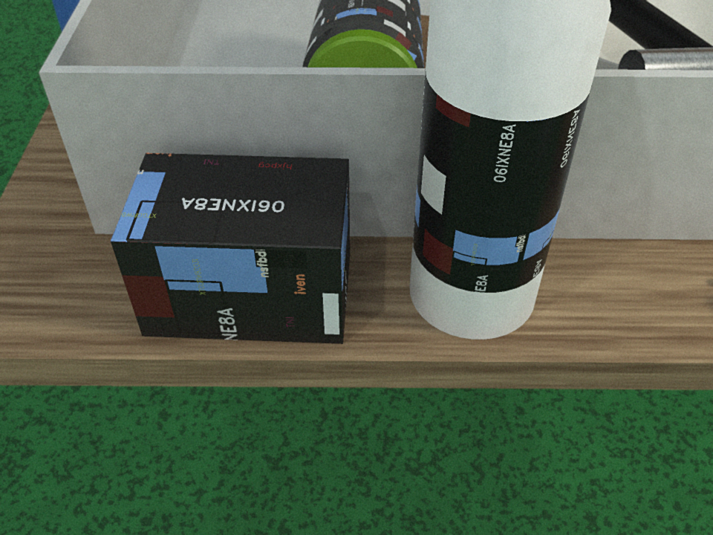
estimated 3D distance, the box @ [237, 247] to the surface at [237, 128]	0.09 m
the surface at [417, 11] to the surface at [707, 38] dist	0.27 m
the surface at [264, 69] camera range	0.40 m
lens-to-box @ [237, 247] distance	0.37 m
closest to lens, the surface at [707, 38] or the surface at [157, 119]	the surface at [157, 119]
the surface at [417, 11] farther than the surface at [645, 64] by	0.09 m
